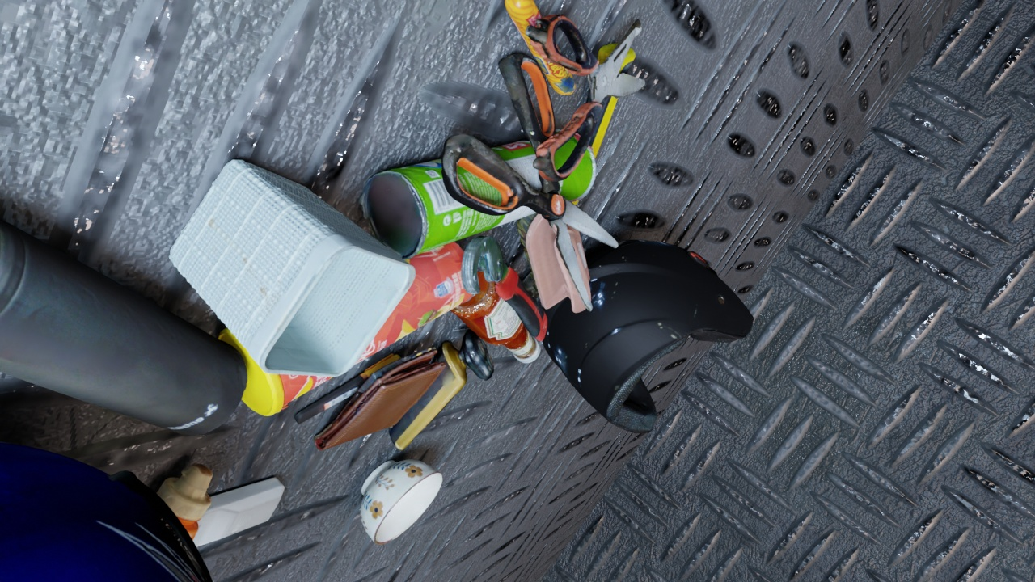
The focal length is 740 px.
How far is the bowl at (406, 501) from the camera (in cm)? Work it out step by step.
Edges: (431, 467), (366, 533)
True span across the view ≈ 11.7 cm
Span in the image = √((431 − 366)² + (533 − 467)²) = 93 px
Distance from the camera = focal length × true span ÷ span in the image = 740 × 11.7 ÷ 93 = 93.1 cm
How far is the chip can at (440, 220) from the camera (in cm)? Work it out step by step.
Edges: (368, 221), (592, 151)
True span across the view ≈ 20.2 cm
Span in the image = √((592 − 368)² + (221 − 151)²) = 235 px
Distance from the camera = focal length × true span ÷ span in the image = 740 × 20.2 ÷ 235 = 63.6 cm
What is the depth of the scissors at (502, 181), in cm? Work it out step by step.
Edges: (544, 78), (544, 306)
True span across the view ≈ 19.1 cm
Span in the image = 306 − 78 = 228 px
Distance from the camera = focal length × true span ÷ span in the image = 740 × 19.1 ÷ 228 = 62.0 cm
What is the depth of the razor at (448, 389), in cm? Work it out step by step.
Edges: (389, 431), (487, 350)
True span across the view ≈ 14.7 cm
Span in the image = √((487 − 389)² + (431 − 350)²) = 127 px
Distance from the camera = focal length × true span ÷ span in the image = 740 × 14.7 ÷ 127 = 85.7 cm
